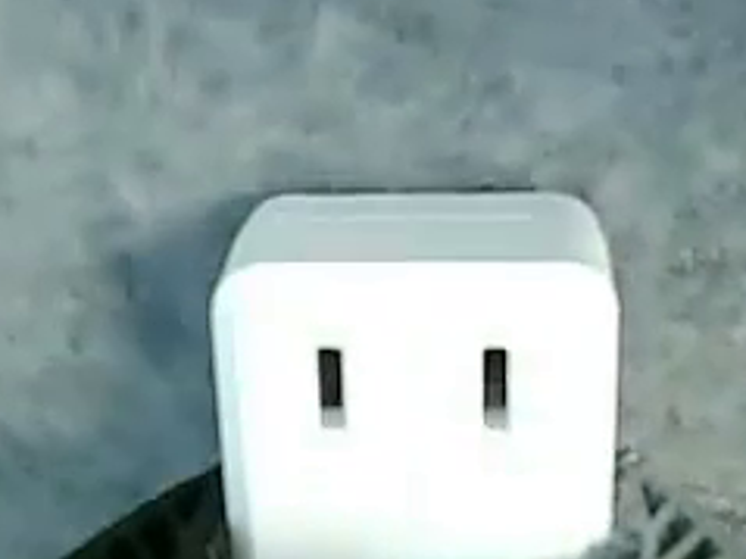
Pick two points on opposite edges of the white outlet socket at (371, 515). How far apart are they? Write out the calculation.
Actual span ≈ 3.3 cm
Opposite edges: (229, 518), (613, 512)
Span in the image = √((613 - 229)² + (518 - 512)²) = 384 px
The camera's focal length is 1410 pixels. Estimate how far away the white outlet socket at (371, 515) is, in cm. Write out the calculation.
Depth = focal length × actual span / span in the image = 1410 × 3.3 / 384 = 12.1 cm
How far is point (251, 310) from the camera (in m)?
0.114
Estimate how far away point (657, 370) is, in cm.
14.2
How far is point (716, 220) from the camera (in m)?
0.135
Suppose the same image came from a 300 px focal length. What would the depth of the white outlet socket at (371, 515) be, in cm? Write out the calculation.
Depth = focal length × actual span / span in the image = 300 × 3.3 / 384 = 2.6 cm
